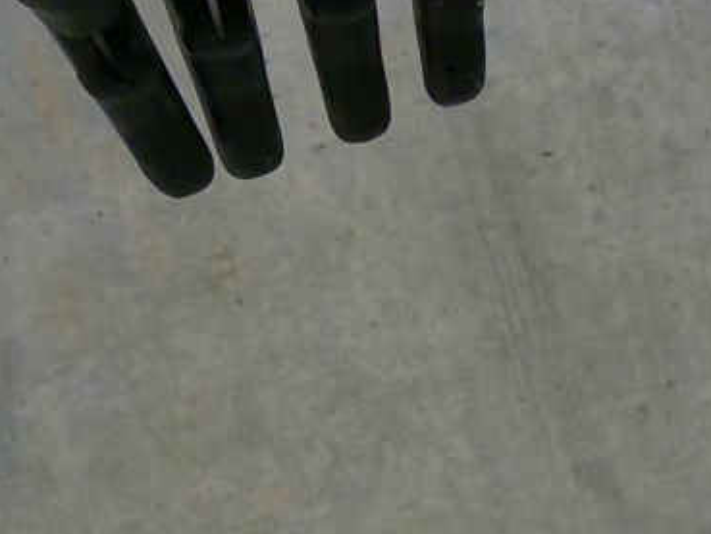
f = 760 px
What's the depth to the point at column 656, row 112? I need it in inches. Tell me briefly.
The point at column 656, row 112 sits about 29.4 inches away.
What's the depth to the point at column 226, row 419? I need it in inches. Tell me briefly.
The point at column 226, row 419 sits about 27.6 inches away.
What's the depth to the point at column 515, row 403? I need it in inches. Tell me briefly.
The point at column 515, row 403 sits about 28.2 inches away.
